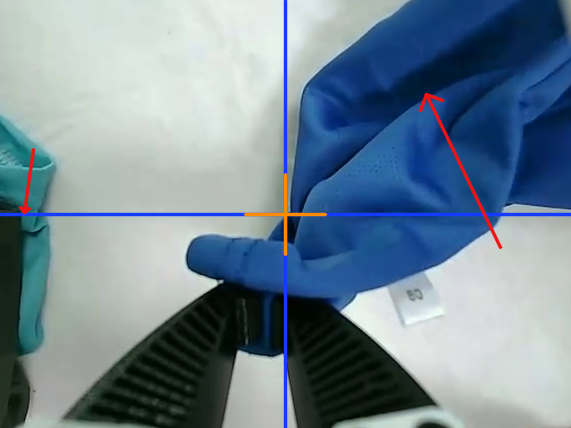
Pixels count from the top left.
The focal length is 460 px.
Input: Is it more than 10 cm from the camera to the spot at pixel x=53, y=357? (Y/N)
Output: Y.
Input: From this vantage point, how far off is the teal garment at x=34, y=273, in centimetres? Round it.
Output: 21 cm.
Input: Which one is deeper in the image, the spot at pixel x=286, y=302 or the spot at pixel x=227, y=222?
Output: The spot at pixel x=227, y=222.
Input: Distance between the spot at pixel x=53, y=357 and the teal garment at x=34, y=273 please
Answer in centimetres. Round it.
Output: 5 cm.
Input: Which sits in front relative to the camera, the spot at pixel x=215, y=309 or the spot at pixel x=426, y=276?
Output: The spot at pixel x=215, y=309.
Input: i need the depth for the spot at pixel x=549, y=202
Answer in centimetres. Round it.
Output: 17 cm.
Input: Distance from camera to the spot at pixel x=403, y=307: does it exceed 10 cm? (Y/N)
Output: Y.
